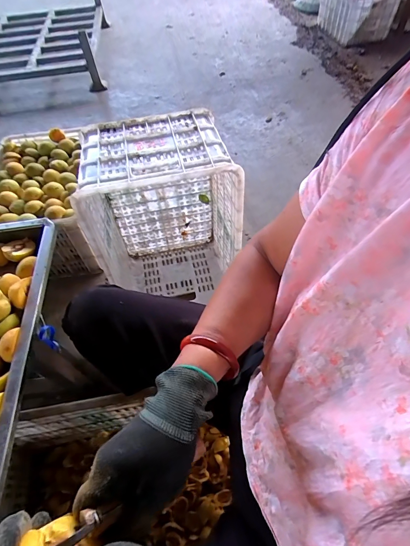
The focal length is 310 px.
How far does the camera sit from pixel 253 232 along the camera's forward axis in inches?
46.49

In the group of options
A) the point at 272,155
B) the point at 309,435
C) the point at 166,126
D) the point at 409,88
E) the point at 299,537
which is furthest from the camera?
the point at 272,155

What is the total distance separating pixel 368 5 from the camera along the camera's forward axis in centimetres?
208.7

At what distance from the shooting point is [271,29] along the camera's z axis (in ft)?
7.27

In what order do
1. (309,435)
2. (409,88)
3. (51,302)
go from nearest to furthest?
(409,88), (309,435), (51,302)

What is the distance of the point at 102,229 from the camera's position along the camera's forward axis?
2.541 ft

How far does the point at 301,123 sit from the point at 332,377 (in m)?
1.63

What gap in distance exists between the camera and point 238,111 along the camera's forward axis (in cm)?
168.2

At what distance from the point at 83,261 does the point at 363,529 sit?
3.372ft

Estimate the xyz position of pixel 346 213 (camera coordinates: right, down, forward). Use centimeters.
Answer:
(11.3, -4.8, 25.1)

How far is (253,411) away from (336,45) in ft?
8.32

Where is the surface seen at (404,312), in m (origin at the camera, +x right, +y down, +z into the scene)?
(0.135, 0.027, 0.212)

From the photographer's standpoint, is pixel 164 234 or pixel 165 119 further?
pixel 164 234

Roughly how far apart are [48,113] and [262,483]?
1.90m

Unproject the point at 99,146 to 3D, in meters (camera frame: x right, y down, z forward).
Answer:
(-0.239, -0.287, 0.709)

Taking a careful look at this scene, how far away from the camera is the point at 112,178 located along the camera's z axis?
2.083ft

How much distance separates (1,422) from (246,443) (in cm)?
33.6

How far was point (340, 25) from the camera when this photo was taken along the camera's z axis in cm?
212.7

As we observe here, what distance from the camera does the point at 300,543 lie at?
1.026ft

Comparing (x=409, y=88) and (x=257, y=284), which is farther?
(x=257, y=284)

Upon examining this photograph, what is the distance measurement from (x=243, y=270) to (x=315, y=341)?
0.12 meters

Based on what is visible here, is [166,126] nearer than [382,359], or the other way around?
[382,359]

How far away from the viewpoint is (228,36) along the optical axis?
85.53 inches
